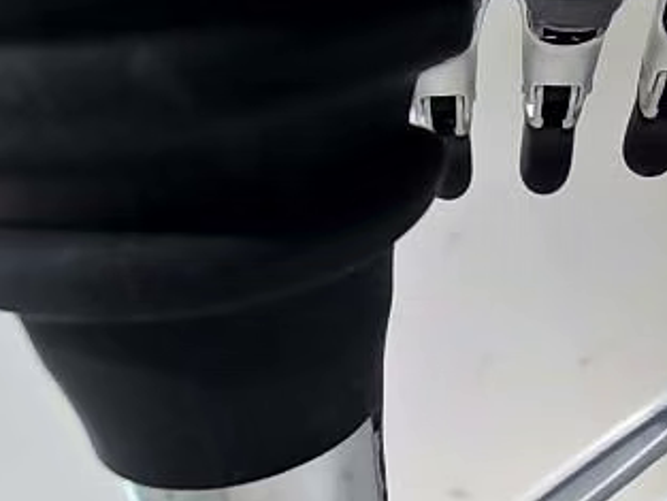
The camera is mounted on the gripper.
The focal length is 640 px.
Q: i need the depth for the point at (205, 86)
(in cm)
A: 4.7 cm.
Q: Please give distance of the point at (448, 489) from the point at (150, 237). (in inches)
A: 25.9 in.
